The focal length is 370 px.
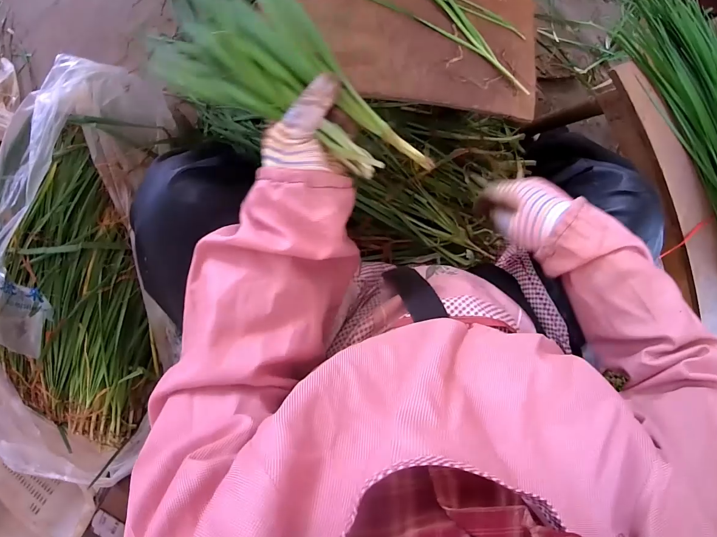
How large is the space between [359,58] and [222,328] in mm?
312

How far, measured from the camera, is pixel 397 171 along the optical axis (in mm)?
510

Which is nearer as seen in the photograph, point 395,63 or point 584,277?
point 584,277

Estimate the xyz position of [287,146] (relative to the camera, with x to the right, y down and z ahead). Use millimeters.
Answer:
(-55, -94, 273)

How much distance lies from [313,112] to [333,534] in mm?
276

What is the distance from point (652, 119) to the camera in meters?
0.344

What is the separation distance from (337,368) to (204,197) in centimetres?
18.9

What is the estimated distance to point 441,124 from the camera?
21.72 inches

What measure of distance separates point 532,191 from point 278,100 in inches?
9.84

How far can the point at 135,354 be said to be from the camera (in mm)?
496

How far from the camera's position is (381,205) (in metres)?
0.509

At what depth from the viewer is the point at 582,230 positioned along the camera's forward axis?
0.285 m

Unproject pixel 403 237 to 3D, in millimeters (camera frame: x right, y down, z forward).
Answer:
(64, -45, 533)

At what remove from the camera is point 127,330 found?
47.5cm

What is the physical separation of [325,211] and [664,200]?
0.461 meters

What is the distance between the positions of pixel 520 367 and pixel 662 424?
12.1cm

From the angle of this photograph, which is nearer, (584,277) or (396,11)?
(584,277)

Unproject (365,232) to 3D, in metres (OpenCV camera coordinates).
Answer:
(0.010, -0.055, 0.571)

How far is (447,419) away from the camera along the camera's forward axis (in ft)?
0.576

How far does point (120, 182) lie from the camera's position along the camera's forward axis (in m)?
0.432
